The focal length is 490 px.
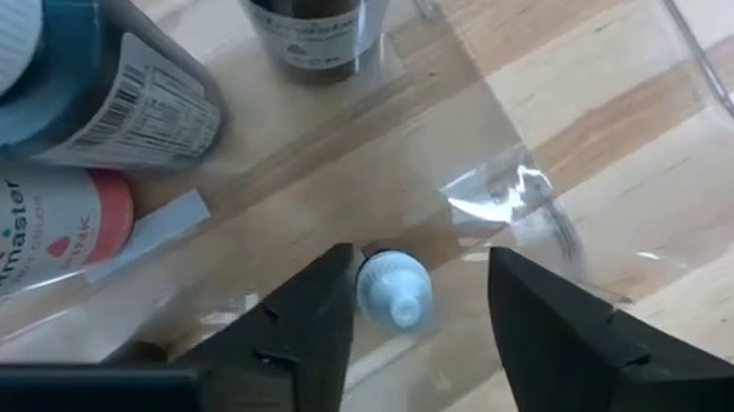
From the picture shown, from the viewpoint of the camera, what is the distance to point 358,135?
0.474ft

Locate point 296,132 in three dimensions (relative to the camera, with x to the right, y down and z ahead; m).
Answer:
(-0.021, -0.022, 0.143)

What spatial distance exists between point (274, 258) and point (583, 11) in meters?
0.12

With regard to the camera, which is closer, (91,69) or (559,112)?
(91,69)

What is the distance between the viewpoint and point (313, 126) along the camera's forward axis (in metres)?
0.14

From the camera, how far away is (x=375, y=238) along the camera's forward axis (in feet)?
0.48

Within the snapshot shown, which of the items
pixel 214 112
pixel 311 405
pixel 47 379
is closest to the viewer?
pixel 47 379

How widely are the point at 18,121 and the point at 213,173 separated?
0.231ft

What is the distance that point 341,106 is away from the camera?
5.67 inches

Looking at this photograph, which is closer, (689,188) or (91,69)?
(91,69)

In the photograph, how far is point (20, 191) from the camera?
9.3 centimetres

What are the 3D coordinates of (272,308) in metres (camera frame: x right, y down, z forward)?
(-0.014, 0.015, 0.074)

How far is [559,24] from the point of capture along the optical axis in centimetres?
14.7

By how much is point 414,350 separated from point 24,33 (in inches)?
4.80

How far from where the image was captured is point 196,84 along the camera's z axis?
0.399 feet

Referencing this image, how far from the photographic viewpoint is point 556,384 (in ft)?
0.25

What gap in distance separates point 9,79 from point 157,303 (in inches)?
3.51
